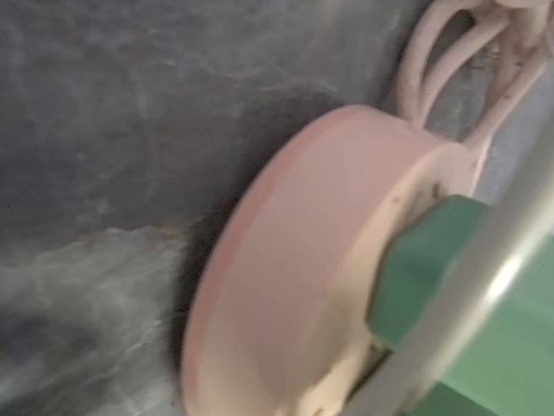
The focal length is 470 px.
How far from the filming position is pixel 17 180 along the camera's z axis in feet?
0.230

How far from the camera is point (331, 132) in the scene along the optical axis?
0.343ft

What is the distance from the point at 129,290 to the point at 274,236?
0.030 m

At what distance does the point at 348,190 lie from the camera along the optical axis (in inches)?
3.67

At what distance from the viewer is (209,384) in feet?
0.334

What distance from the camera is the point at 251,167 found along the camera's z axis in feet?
0.369

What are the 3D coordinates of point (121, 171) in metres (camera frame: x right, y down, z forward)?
(-0.027, -0.006, 0.084)

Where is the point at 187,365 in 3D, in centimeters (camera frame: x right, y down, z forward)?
(-2.0, 3.4, 10.6)

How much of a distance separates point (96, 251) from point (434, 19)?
0.116 m

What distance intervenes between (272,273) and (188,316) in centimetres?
2.8

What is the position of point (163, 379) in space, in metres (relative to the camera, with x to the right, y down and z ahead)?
(-0.026, 0.038, 0.110)

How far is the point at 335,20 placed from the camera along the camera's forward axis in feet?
0.388

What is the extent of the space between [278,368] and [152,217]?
37 millimetres

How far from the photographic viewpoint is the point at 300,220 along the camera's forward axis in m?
0.093

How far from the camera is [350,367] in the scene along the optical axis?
0.107m

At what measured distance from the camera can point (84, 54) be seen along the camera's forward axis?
0.237 ft

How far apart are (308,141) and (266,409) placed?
53 mm
